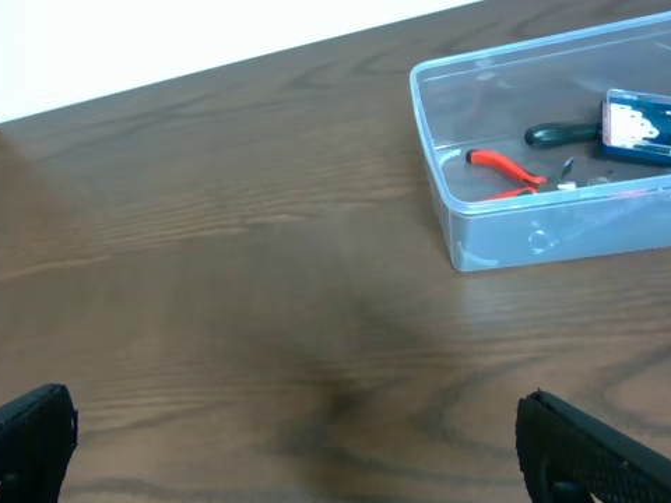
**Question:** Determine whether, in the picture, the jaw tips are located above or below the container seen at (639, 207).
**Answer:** below

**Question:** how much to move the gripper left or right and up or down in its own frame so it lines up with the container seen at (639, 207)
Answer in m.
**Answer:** right: 0.242 meters, down: 0.039 meters

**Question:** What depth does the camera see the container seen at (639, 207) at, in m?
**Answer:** 0.317 meters

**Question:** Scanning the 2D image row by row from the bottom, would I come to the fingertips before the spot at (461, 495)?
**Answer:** no

